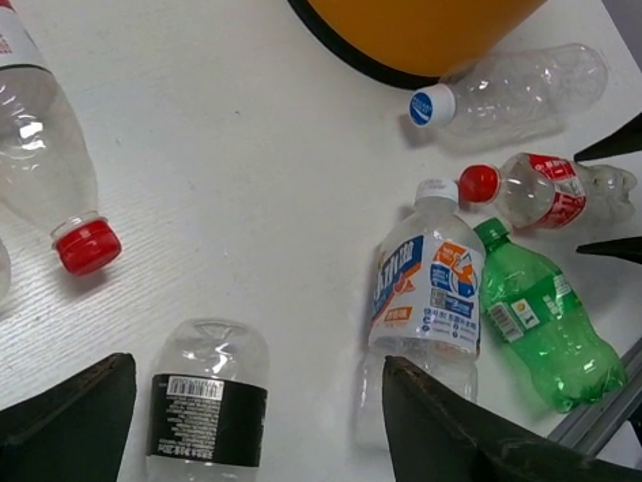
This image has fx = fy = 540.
Question: If the only one of the green bottle at column 532, row 305 and the labelled bottle at column 208, row 403 left unmoved is the one nearest the lens, is the labelled bottle at column 208, row 403 left unmoved?
A) no B) yes
Answer: B

Question: From the camera's view, to catch the labelled bottle at column 208, row 403 before it topples sideways into the green bottle at column 532, row 305, put the support on its right or left side?
A) right B) left
Answer: A

Question: Which of the green bottle at column 532, row 305 or the labelled bottle at column 208, row 403 would a ball rolled straight from the camera at constant speed hit first, if aimed at each in turn?
A) the green bottle B) the labelled bottle
Answer: B

Question: In the camera image, which way does the gripper travel when it goes straight from the labelled bottle at column 208, row 403 over to the green bottle at column 532, row 305: right or left?
A) right B) left
Answer: A

